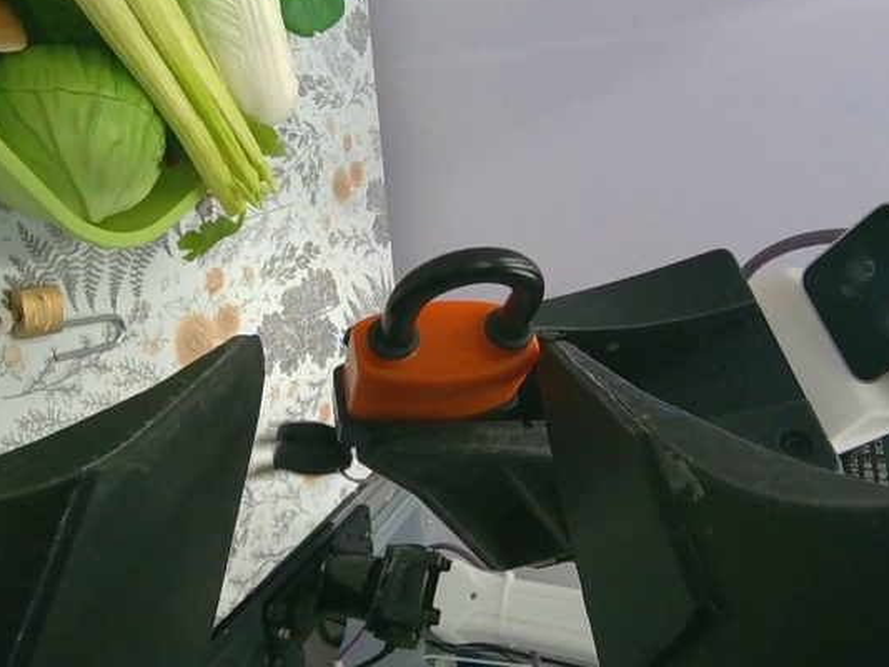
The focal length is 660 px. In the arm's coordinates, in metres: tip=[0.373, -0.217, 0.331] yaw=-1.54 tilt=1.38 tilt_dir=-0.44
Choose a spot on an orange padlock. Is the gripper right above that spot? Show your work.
Orange padlock: at (445, 363)
Spot straight below the gripper: (400, 352)
Error right in the picture ≈ -0.005 m (measured parallel to the ground, though from here the point appears right of the landing spot)
Error up in the picture ≈ -0.002 m
Picture right, in the arm's axes = (cos(yaw), sin(yaw)) = (cos(-1.54), sin(-1.54)) = (0.031, -1.000)
Picture up, in the arm's axes = (-sin(yaw), cos(yaw)) = (1.000, 0.031)
Move = error right × picture right + error up × picture up = -0.005 × (0.031, -1.000) + (-0.002) × (1.000, 0.031) = (-0.002, 0.005) m
New position = tip + move = (0.373, -0.217) + (-0.002, 0.005) = (0.371, -0.212) m
Length of the move = √((-0.002)² + 0.005²) = 0.005 m
Lined up (within 0.02 m)? 0.005 < 0.02, so yes
